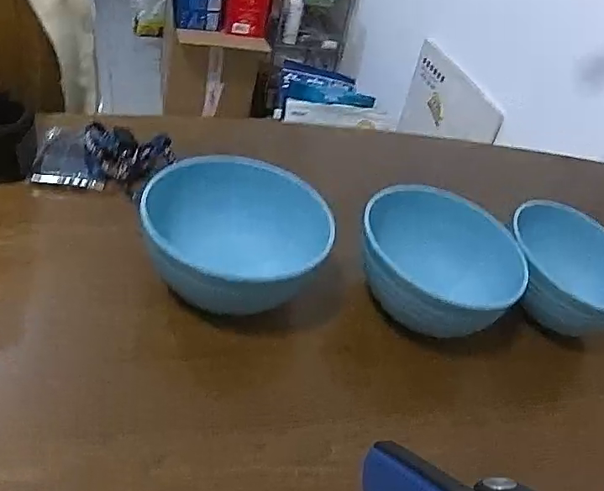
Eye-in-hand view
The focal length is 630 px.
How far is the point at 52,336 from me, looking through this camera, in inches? 17.0 inches.
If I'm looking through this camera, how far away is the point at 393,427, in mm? 447 millimeters.
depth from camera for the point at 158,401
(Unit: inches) 16.3 inches.
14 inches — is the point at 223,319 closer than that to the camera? No.
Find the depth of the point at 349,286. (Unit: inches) 21.8 inches.
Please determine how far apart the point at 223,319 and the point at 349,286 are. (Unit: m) 0.124 meters.
